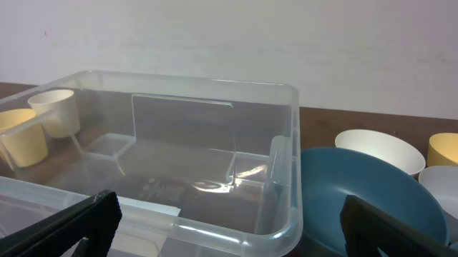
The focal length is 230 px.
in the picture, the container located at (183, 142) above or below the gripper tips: above
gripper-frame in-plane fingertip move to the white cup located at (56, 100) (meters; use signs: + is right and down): [-0.28, 0.04]
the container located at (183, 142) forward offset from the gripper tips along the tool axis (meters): 0.31
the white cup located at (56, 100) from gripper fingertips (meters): 0.41
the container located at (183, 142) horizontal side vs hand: left
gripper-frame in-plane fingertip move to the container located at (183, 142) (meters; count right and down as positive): [-0.08, 0.13]
